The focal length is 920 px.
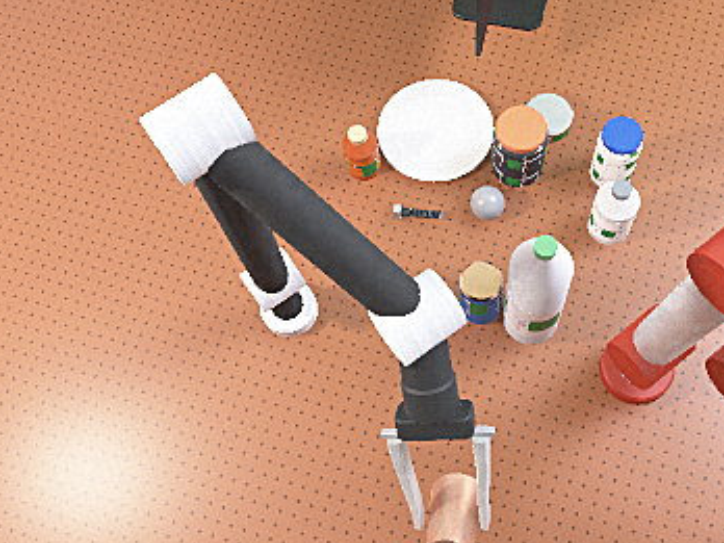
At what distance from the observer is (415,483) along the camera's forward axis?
1015 millimetres

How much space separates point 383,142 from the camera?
1.591 m

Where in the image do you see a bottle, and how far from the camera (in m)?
[360,152], 1.504 m

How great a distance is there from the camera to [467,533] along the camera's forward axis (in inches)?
39.10

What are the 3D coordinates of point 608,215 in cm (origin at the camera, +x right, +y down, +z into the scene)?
(38.5, -8.7, 140.4)

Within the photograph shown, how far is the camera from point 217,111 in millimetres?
763

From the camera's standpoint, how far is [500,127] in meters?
1.443

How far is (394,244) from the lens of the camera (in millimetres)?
1539

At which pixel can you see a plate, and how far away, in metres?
(435,130), 1.602 metres

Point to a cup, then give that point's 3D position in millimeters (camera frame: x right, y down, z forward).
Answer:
[452,523], at (99, 270, 996)

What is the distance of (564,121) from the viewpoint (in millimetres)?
1546

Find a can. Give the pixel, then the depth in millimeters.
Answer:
[554, 115], 1553 millimeters

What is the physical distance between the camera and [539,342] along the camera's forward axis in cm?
144.6

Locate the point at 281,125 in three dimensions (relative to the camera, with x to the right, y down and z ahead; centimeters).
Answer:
(-14.0, -25.9, 164.2)
